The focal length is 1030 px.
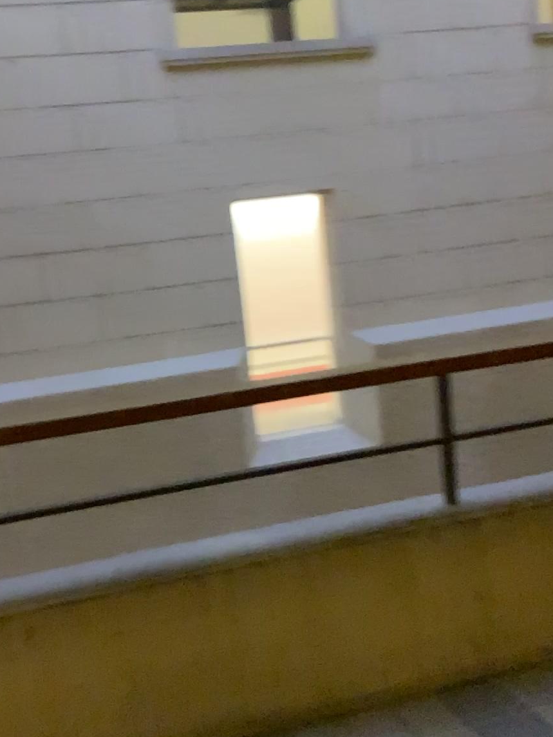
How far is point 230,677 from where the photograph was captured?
275 cm

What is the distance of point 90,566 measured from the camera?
2.63m

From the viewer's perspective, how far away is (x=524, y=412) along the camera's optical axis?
3.12 metres

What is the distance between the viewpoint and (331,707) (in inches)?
111

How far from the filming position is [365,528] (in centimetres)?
285

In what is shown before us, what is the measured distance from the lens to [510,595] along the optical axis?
3.02m

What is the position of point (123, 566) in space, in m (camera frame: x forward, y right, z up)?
(2.62, -0.39, -0.51)

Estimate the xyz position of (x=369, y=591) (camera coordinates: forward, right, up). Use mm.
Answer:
(2864, 259, -619)

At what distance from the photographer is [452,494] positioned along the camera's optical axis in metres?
3.03

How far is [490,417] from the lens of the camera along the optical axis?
308 centimetres

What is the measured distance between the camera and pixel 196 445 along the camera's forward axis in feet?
9.06

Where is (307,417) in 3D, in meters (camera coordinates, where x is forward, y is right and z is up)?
(2.88, 0.09, -0.14)
